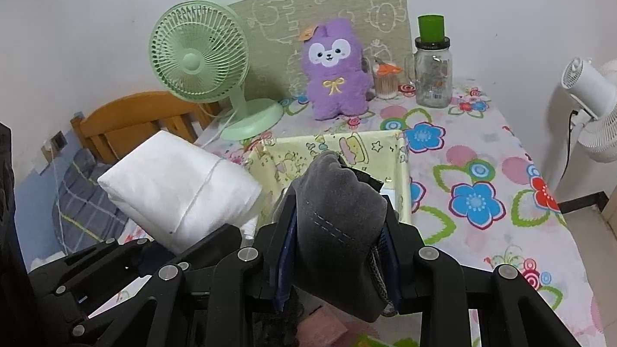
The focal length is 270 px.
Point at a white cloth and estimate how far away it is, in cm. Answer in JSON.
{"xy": [174, 187], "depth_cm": 12.6}
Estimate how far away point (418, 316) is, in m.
0.213
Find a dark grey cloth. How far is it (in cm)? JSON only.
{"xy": [342, 213], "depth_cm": 8.9}
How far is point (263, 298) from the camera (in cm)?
6.2
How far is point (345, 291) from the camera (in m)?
0.092
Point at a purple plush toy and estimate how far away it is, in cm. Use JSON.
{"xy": [337, 86], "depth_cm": 53.4}
